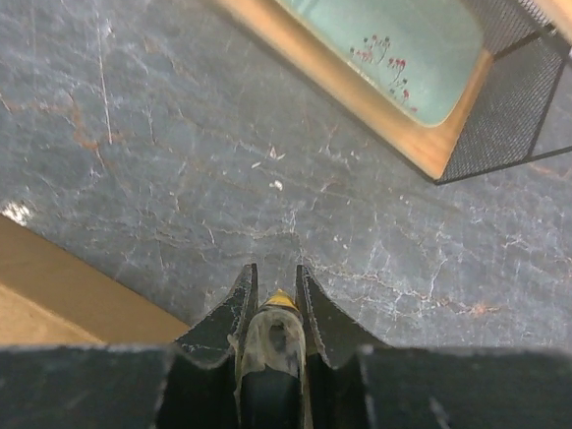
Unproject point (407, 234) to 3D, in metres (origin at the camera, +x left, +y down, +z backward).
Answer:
(-0.108, 0.018, -0.343)

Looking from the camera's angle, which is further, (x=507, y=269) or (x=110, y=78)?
(x=507, y=269)

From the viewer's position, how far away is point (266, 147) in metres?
0.301

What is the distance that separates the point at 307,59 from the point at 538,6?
0.162 m

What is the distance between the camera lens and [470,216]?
1.226ft

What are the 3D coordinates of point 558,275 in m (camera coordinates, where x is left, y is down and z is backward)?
(-0.297, 0.067, -0.414)

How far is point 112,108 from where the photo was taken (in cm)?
26.1

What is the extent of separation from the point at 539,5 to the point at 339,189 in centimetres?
17.5

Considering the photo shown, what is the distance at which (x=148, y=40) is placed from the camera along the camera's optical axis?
27.6cm

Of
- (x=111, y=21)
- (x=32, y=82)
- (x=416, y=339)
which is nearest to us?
(x=32, y=82)

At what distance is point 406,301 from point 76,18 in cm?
33.2

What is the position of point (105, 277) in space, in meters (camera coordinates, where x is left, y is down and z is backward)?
(0.116, 0.041, -0.244)

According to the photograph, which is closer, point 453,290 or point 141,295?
point 141,295

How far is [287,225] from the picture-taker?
300 mm

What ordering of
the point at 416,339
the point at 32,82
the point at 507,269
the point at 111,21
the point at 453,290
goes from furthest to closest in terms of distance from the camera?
the point at 507,269, the point at 453,290, the point at 416,339, the point at 111,21, the point at 32,82

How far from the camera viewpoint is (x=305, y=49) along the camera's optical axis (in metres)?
0.306

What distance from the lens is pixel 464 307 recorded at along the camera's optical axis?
14.10 inches

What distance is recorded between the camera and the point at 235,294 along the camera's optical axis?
11.1cm

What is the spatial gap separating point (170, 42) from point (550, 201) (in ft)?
1.374

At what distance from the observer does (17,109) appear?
0.785 ft

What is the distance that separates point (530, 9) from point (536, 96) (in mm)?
136

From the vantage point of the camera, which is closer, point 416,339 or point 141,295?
point 141,295

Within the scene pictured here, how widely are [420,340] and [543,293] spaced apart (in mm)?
172
